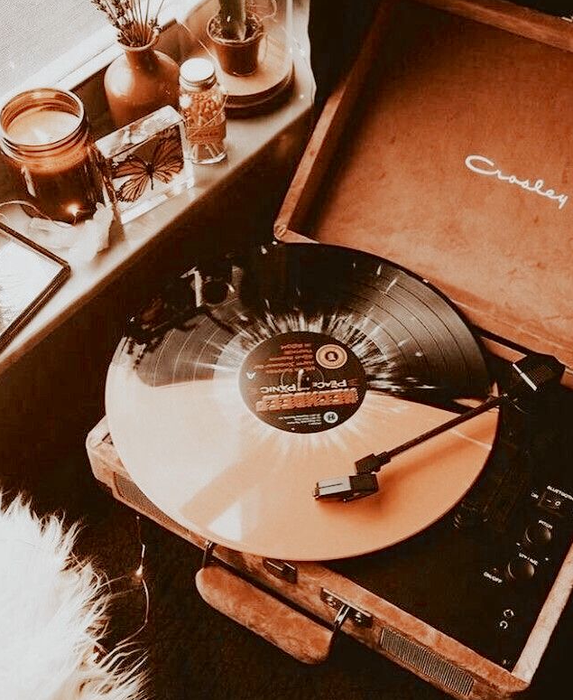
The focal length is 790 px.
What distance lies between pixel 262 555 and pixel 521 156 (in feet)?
1.99

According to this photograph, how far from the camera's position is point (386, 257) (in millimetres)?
1059

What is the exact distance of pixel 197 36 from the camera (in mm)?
1207

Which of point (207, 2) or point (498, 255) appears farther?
point (207, 2)

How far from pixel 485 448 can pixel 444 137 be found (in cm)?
44

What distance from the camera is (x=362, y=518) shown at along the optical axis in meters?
0.81

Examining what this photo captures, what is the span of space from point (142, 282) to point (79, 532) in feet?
1.25

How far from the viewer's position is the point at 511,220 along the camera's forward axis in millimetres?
1014

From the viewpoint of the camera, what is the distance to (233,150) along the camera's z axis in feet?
3.73

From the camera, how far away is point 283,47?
1.20m

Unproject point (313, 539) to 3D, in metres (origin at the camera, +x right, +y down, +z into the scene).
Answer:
(0.03, 0.19, 0.80)

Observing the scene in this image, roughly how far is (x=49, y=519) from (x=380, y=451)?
58cm

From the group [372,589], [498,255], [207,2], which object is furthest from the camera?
[207,2]

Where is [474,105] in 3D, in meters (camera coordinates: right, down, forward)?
(0.25, -0.33, 1.04)

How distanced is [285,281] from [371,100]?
0.99 feet

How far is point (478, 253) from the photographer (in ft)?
3.35

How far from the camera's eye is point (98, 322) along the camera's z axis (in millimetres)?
1090

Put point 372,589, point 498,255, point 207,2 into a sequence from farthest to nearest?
point 207,2 > point 498,255 > point 372,589

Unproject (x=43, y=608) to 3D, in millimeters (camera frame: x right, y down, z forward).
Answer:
(-276, 294, 908)

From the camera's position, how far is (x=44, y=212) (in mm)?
1030

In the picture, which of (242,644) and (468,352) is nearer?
(468,352)

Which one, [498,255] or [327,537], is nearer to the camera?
[327,537]

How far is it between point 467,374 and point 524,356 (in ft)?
0.23
